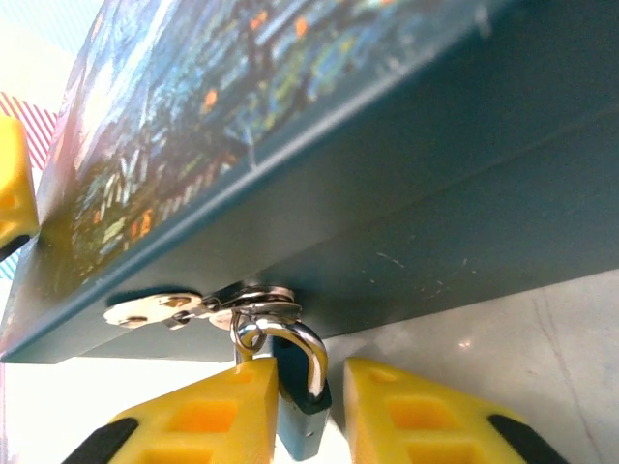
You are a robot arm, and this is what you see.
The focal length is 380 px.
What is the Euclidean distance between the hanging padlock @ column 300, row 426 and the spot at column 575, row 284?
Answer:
67mm.
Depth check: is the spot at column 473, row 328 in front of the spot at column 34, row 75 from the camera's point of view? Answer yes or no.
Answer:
Yes.
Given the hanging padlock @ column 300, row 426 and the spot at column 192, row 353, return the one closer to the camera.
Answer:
The hanging padlock @ column 300, row 426.
